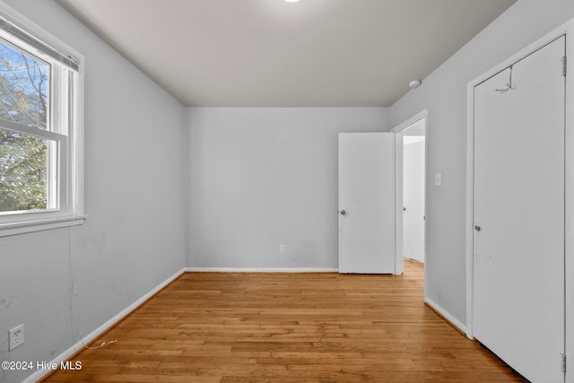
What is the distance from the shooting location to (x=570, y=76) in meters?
1.28

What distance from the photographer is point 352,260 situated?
3508 mm

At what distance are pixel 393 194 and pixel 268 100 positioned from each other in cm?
222

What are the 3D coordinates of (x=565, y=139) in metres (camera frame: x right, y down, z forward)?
(1.51, -0.28, 1.31)

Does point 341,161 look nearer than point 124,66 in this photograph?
No

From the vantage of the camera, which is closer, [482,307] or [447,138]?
[482,307]

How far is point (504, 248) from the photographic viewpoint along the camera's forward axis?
1.69 meters

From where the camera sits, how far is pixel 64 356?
1.69 metres

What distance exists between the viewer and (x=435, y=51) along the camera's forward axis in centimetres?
219

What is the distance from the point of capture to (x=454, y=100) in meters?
2.22

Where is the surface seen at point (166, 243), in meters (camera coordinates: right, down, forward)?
(-1.57, 0.68, 3.14)

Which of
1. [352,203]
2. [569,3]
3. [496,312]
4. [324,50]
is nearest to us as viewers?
[569,3]

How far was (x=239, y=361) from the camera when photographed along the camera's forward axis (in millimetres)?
1718

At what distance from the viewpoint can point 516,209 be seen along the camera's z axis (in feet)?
5.23

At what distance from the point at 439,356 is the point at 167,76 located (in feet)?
11.9

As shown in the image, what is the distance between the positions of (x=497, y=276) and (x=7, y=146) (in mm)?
3303

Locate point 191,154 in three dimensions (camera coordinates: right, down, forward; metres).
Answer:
(-1.46, -0.56, 3.68)

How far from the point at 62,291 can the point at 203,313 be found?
1143 millimetres

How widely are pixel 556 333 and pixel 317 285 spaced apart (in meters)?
2.13

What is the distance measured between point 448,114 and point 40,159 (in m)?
3.30

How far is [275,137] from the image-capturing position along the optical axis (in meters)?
3.67

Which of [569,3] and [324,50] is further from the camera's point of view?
[324,50]

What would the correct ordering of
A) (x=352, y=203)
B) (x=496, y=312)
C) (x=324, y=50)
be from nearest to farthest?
(x=496, y=312) < (x=324, y=50) < (x=352, y=203)
